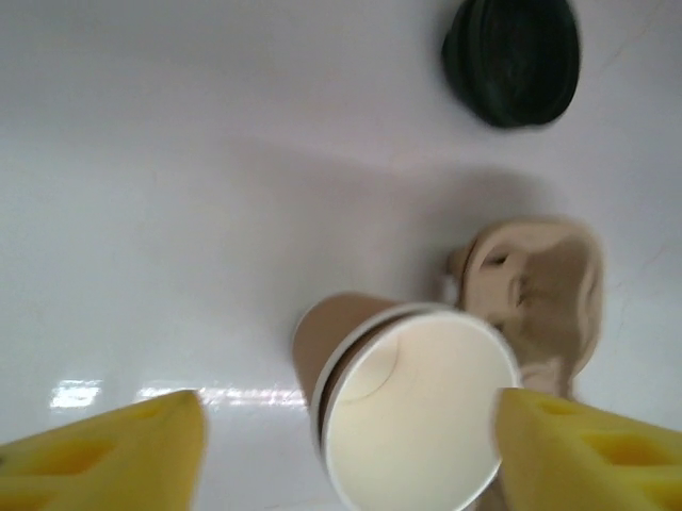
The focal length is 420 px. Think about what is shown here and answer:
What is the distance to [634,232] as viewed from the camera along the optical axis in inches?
13.24

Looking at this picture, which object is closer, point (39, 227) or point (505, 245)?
point (39, 227)

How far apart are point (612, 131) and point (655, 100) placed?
51mm

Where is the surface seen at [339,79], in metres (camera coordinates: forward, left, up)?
(0.238, 0.001, 0.100)

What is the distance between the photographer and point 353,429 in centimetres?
20.6

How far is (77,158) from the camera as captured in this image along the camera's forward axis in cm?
19.9

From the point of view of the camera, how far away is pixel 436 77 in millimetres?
258

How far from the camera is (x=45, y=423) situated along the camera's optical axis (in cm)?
20.7

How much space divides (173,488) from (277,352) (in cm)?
16.6

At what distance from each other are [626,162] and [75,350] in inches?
15.46

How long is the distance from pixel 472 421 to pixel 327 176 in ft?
0.485

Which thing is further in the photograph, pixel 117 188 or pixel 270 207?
pixel 270 207

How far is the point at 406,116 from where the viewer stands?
25.5cm

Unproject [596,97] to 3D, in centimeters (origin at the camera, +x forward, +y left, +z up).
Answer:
(30.5, -18.7, 11.6)

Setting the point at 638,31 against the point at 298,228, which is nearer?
the point at 298,228

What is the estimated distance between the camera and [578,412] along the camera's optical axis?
7.6 centimetres

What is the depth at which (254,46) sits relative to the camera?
0.220 m

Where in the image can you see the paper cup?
(410, 409)
